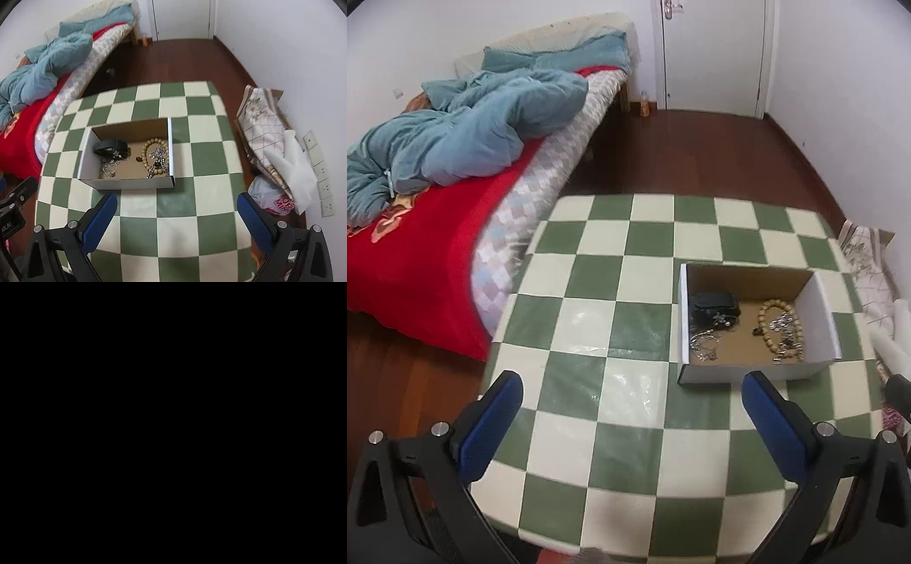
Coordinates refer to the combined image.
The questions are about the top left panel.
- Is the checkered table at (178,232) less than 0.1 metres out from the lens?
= nope
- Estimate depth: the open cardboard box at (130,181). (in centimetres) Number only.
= 23.2
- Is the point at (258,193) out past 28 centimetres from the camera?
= yep
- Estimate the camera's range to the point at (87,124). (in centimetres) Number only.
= 39.6
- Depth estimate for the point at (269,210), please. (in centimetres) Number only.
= 53.9
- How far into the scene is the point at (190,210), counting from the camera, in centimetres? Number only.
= 25.5
